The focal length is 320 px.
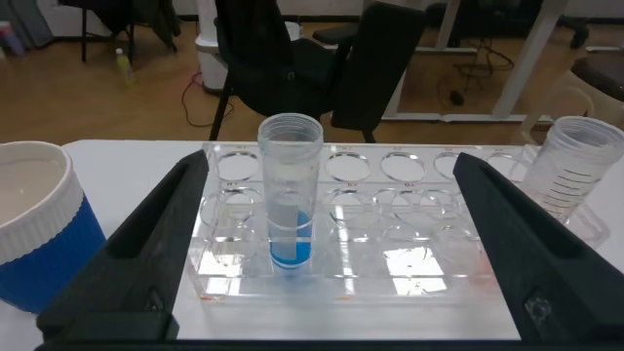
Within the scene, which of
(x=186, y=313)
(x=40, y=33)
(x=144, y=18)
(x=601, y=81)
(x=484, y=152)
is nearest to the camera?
(x=186, y=313)

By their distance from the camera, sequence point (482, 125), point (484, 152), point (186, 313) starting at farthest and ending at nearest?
point (482, 125), point (484, 152), point (186, 313)

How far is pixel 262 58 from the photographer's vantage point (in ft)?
2.86

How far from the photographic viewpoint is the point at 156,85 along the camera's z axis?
193.2 centimetres

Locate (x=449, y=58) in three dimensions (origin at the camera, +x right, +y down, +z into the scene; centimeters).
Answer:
(104.8, -85.2, 229.0)

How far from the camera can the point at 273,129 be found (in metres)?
0.15

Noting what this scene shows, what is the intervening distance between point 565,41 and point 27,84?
12.908 ft

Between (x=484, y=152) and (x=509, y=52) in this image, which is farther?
(x=509, y=52)

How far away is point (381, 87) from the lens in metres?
0.86

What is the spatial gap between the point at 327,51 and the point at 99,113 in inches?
51.58

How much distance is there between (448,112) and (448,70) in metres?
0.56

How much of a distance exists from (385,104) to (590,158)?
802 mm

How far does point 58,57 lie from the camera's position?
221.2 centimetres

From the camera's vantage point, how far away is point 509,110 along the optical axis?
161.1 cm

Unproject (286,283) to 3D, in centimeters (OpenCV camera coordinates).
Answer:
(-1.4, 7.5, 21.7)

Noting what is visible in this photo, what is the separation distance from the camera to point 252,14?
0.81m

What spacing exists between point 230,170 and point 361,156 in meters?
0.09

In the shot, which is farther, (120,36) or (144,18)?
(120,36)

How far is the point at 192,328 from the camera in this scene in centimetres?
19.4

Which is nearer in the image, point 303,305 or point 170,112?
point 303,305

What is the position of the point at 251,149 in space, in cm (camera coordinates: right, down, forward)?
(-3.9, -1.7, 22.1)

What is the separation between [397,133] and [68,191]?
156.2 centimetres

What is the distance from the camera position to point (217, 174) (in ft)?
0.67
